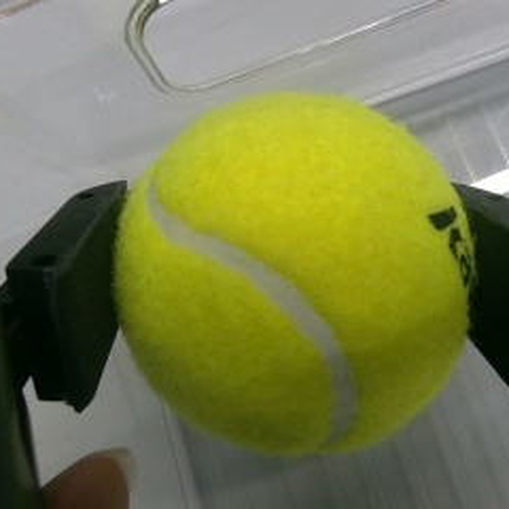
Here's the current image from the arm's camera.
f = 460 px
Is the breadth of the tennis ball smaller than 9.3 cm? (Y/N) Y.
